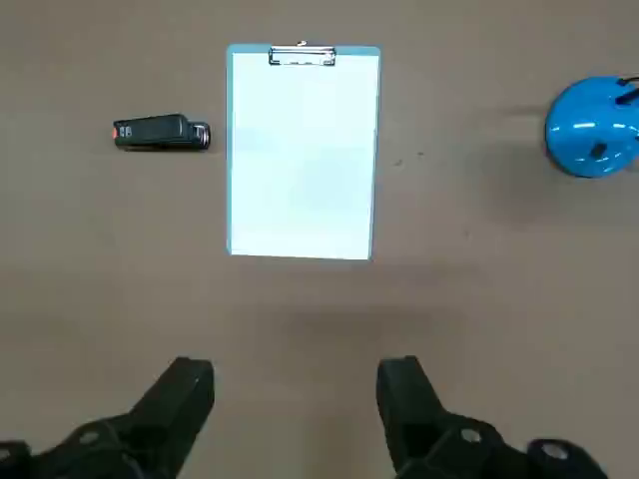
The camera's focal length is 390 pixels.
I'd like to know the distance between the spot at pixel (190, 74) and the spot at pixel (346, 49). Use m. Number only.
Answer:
0.232
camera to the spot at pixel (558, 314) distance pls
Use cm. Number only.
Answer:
58.9
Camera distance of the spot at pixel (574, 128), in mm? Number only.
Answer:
529
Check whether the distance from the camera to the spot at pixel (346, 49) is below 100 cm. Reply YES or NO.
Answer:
YES
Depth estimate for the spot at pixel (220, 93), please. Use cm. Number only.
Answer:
56.7
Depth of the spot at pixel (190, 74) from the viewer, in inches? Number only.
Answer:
22.2
